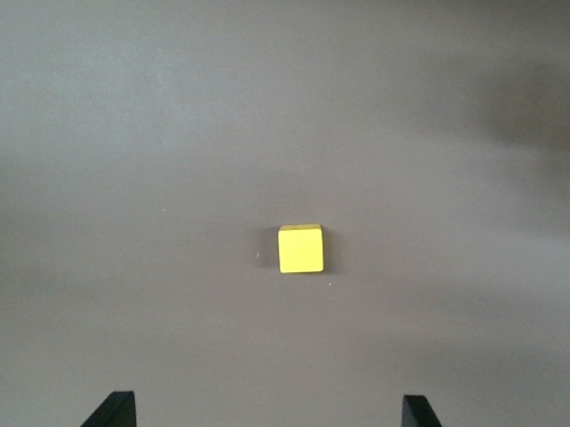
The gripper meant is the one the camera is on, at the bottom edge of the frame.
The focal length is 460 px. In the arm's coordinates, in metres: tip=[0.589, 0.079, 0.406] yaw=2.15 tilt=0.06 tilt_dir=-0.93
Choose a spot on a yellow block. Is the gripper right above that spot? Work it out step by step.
Yellow block: at (302, 242)
Going straight down, the gripper lands at: (310, 255)
Gap right in the image: about -0.008 m
Gap up in the image: about 0.015 m
Image right, in the arm's axes = (cos(yaw), sin(yaw)) = (cos(2.15), sin(2.15)) = (-0.547, 0.837)
Image up, in the arm's axes = (-sin(yaw), cos(yaw)) = (-0.837, -0.547)
Move = gap right * image right + gap up * image up = -0.008 * (-0.547, 0.837) + 0.015 * (-0.837, -0.547) = (-0.008, -0.015) m
Goal = tip + move = (0.589, 0.079) + (-0.008, -0.015) = (0.581, 0.064) m
Distance to move = sqrt((-0.008)^2 + (-0.015)^2) = 0.017 m
Lined up (within 0.02 m)? 0.017 < 0.02, so yes
